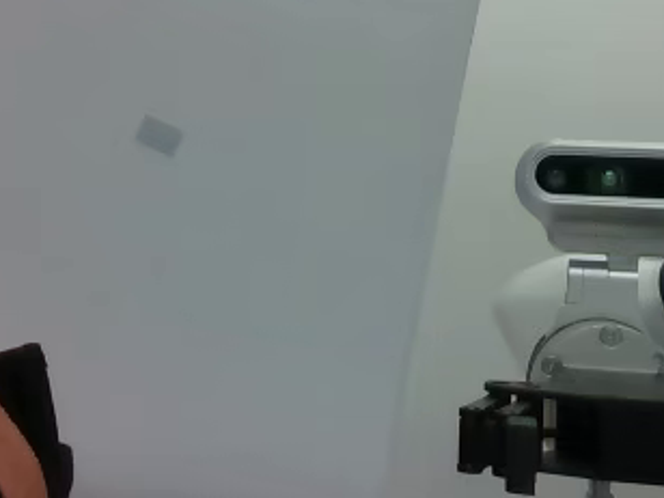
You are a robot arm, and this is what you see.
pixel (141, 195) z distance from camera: 905 mm.
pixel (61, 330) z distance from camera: 915 mm.
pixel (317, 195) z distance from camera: 893 mm.
